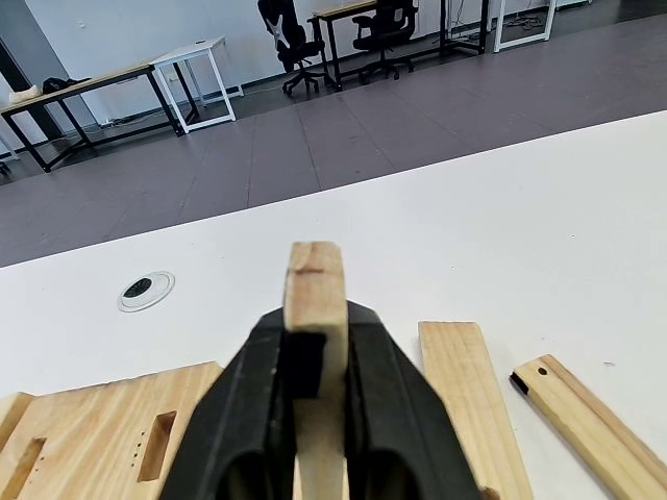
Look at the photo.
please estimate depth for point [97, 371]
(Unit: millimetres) 284 millimetres
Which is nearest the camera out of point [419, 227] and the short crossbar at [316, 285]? The short crossbar at [316, 285]
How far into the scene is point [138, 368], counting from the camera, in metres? 0.276 metres
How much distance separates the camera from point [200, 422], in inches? 2.3 inches
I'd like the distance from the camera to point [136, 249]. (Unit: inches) 17.1 inches
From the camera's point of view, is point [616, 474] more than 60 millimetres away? Yes
